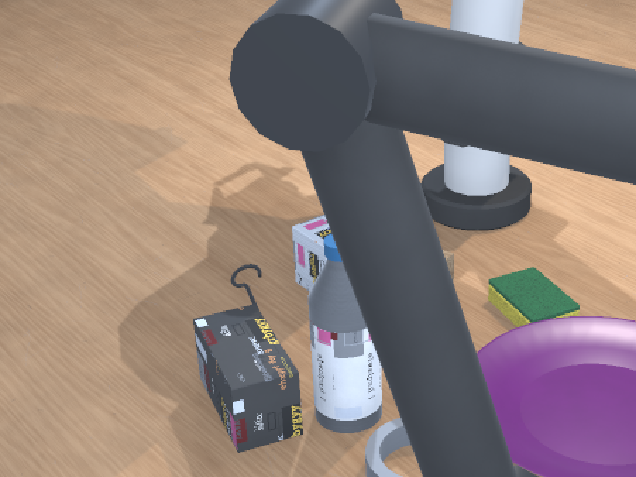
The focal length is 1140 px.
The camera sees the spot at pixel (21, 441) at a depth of 106cm.
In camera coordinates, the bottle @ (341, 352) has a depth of 99cm.
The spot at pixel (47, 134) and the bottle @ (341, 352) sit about 82cm from each other.
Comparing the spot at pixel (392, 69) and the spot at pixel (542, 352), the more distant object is the spot at pixel (542, 352).
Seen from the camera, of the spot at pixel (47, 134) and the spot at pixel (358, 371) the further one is the spot at pixel (47, 134).
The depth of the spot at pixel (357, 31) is 60cm.
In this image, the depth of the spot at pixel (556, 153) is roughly 59cm.
